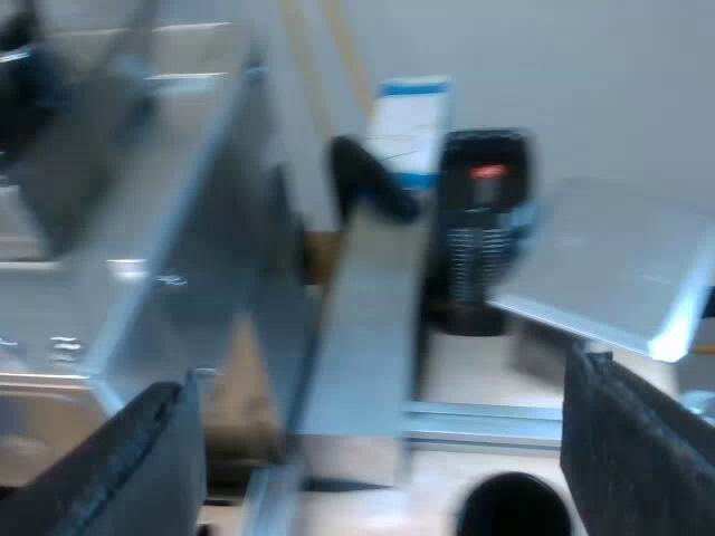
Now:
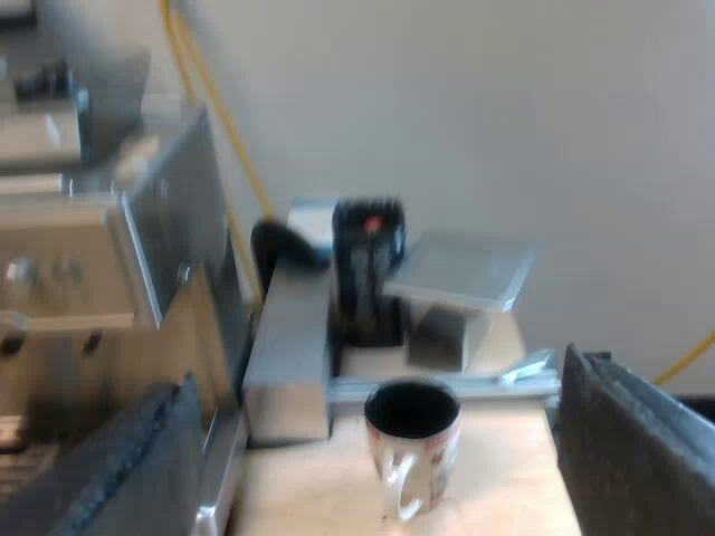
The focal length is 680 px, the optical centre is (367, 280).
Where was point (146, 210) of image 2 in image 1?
[144, 350]
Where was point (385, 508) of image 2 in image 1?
out of view
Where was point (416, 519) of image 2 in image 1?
out of view
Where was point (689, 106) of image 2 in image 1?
out of view
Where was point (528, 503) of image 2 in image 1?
out of view
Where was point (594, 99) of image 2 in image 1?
out of view
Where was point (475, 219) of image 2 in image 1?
[607, 110]
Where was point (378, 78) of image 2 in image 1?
out of view
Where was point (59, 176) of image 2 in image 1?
[6, 293]
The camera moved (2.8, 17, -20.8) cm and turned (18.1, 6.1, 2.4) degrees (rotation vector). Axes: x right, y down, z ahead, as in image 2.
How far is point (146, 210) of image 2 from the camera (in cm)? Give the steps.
In image 1: (144, 350)
Lens distortion: small
With the camera's turn undone = (144, 350) rotated by (-18.1, -6.1, -2.4) degrees = (43, 604)
Shift in y = 604 - 210 = 394 px
Pixels from centre = 604 - 280 = 324 px
Depth = (focal length × move down - pixels from centre × move ahead) / shift = (680 × 17 - 324 × (-20.8)) / 394 = (11560 - (-6739.2)) / 394 = 18299.2 / 394 = 46.4 cm
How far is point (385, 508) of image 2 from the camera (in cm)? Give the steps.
In image 1: out of view, so can't triangulate
Depth ≈ 55.2 cm
